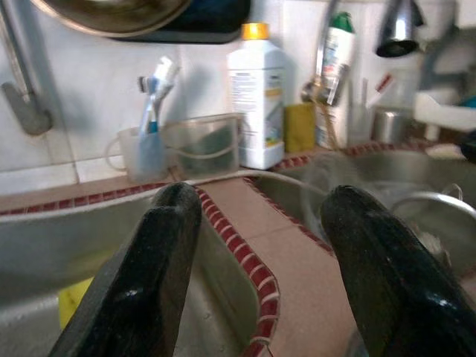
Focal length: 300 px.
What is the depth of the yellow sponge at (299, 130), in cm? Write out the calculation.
Actual span: about 9.0 cm
Opposite edges: (299, 104), (299, 151)
Span in the image = 151 - 104 = 47 px
Distance from the camera = focal length * actual span / span in the image = 300 * 9.0 / 47 = 57.4 cm
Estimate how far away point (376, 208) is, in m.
0.08
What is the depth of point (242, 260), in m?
0.29
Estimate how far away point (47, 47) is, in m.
0.41
